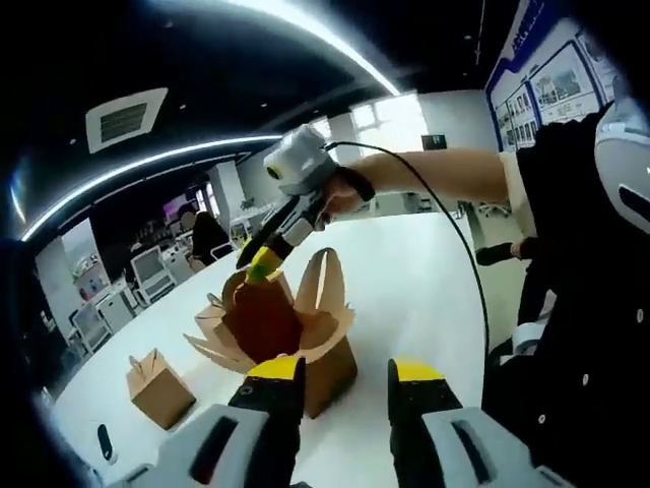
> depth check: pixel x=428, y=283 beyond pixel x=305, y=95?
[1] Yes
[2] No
2
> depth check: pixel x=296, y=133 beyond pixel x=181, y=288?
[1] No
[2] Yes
1
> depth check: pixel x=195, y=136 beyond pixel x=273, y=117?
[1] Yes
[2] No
2
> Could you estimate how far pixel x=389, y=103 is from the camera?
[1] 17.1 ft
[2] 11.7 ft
2
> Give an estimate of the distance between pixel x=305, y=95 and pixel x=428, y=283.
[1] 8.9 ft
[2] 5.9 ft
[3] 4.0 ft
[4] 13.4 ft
4
